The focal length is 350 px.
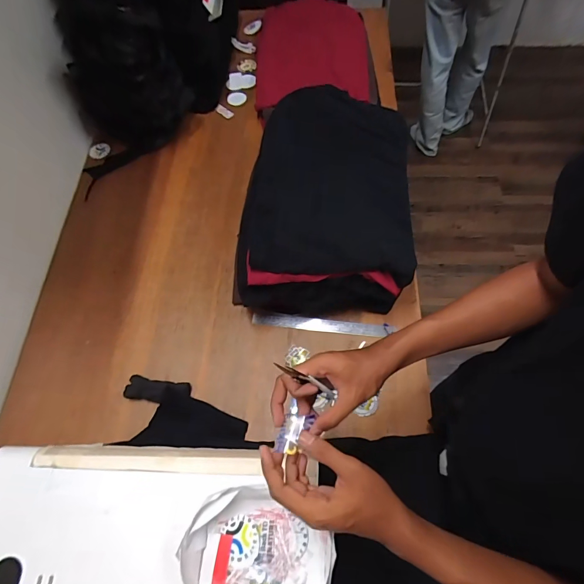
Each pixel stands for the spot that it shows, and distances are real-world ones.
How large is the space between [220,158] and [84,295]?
50.3 centimetres

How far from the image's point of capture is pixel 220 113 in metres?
1.126

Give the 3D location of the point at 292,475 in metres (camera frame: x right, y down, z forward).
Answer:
(0.002, 0.214, 0.391)

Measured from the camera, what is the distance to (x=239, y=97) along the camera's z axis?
1153 mm

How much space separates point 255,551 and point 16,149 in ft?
3.470

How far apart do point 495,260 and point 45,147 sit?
1805 millimetres

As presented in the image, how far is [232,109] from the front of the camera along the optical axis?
1.128 metres

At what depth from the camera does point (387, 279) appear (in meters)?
0.678

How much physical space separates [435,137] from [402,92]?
0.418 metres

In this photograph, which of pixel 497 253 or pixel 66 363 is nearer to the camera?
pixel 66 363

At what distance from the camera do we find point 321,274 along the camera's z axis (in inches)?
27.20

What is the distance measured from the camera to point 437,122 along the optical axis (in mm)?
1865

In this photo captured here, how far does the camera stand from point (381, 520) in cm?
32.0

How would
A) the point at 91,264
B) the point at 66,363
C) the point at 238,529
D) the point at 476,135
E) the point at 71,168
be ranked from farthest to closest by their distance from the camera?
1. the point at 476,135
2. the point at 71,168
3. the point at 91,264
4. the point at 66,363
5. the point at 238,529

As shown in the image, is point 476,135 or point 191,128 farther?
point 476,135

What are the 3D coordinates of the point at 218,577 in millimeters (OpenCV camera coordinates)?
(-98, 389, 455)

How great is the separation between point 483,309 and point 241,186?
0.725 m

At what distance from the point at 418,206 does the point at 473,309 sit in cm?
162.7

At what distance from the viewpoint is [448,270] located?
1702 millimetres

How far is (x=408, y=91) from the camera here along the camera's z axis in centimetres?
215.4

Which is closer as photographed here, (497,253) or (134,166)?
(134,166)

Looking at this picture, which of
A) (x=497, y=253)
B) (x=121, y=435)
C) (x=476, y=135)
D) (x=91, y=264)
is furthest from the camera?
(x=476, y=135)

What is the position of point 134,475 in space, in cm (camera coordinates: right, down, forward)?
(-23.4, 27.9, 53.2)
